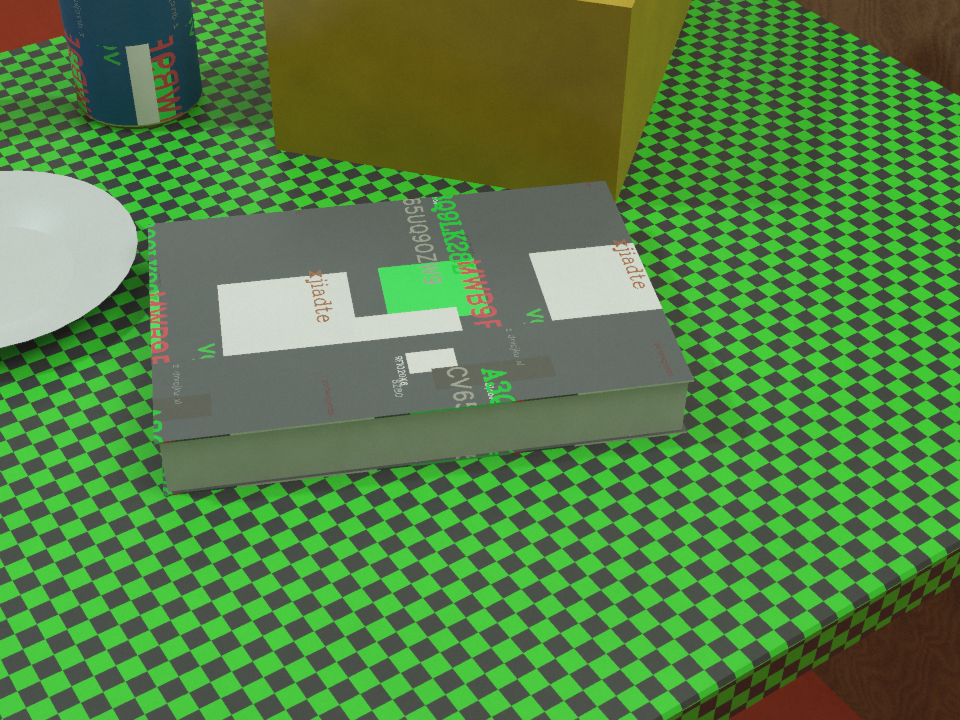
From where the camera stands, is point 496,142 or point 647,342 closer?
point 647,342

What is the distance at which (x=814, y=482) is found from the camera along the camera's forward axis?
65.7 cm

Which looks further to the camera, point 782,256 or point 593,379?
point 782,256

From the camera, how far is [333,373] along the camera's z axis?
0.660 meters

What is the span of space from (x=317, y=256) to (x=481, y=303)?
8.8 centimetres

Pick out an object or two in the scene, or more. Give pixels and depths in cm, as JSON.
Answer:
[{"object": "book", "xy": [403, 336], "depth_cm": 68.0}]

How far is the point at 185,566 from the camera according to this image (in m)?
0.615

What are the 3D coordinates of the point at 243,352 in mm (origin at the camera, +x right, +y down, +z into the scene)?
(-107, -3, 670)

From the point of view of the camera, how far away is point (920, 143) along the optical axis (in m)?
0.872

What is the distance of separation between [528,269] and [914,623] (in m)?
0.841

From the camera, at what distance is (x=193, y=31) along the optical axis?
2.844 ft

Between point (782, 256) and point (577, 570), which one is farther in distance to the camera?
point (782, 256)

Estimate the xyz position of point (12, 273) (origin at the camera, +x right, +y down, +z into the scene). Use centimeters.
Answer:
(-23.9, -4.4, 75.9)

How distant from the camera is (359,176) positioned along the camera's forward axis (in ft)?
2.749

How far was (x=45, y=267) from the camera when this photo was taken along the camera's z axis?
76.3 centimetres

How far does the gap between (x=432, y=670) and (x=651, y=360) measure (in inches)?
7.08

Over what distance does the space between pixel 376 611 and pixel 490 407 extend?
0.106 meters

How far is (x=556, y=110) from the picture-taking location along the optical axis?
31.10 inches
